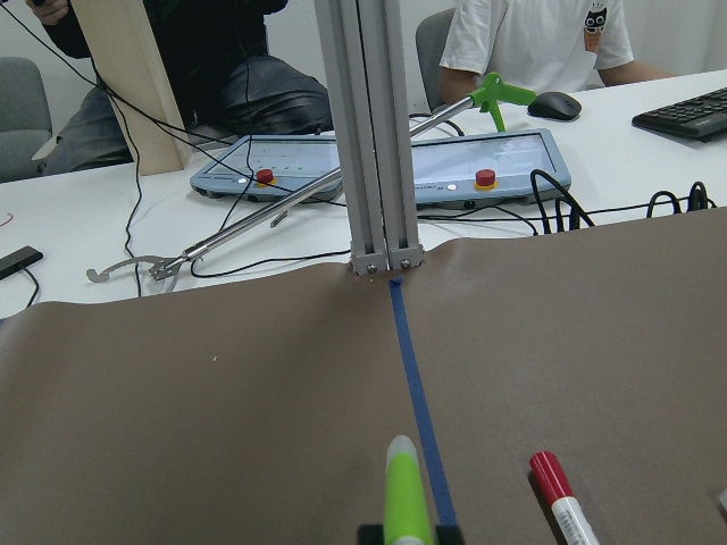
> Of pixel (558, 374) and pixel (517, 31), which is a longer way from the camera?
Pixel (517, 31)
> how much further back is pixel (617, 200) compared to pixel (649, 210)
About 178 mm
> Distance to pixel (3, 125) exceeds distance to pixel (89, 444) by how much?
About 1582 mm
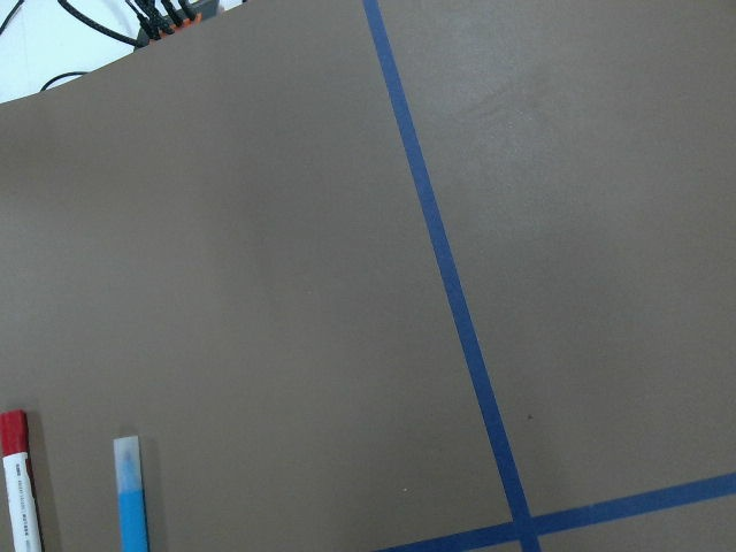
> Of pixel (18, 173) and pixel (260, 398), which is a longer way from the camera?
Pixel (18, 173)
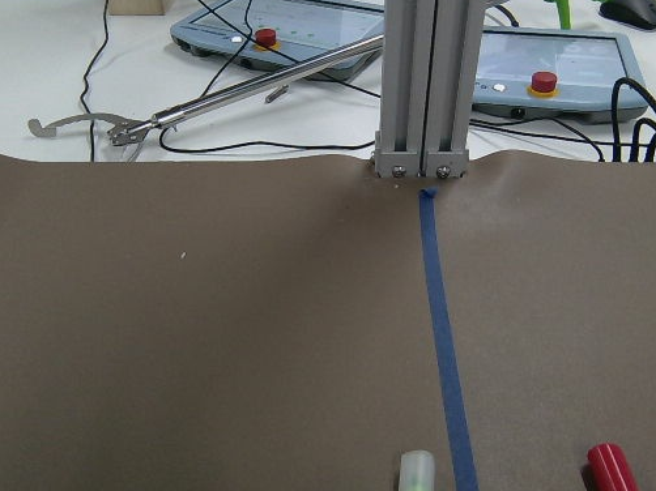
> Of pixel (623, 135) and pixel (220, 435), which is a longer way from the camera?
Pixel (623, 135)
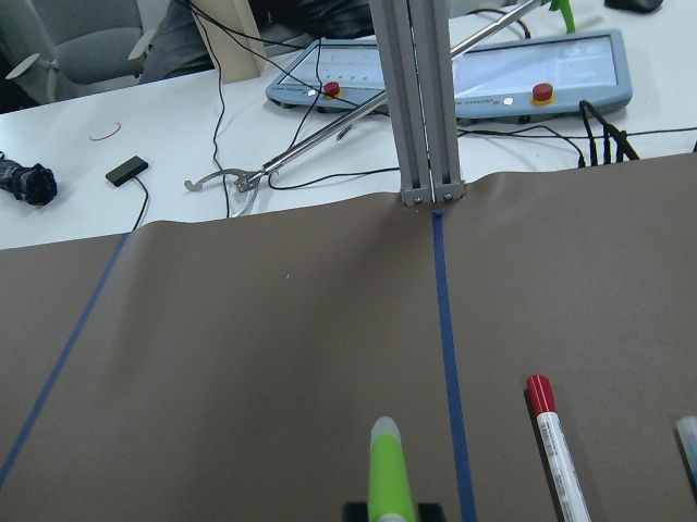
> Of pixel (660, 352) and pixel (244, 61), which is a longer way from the camera?
Pixel (244, 61)
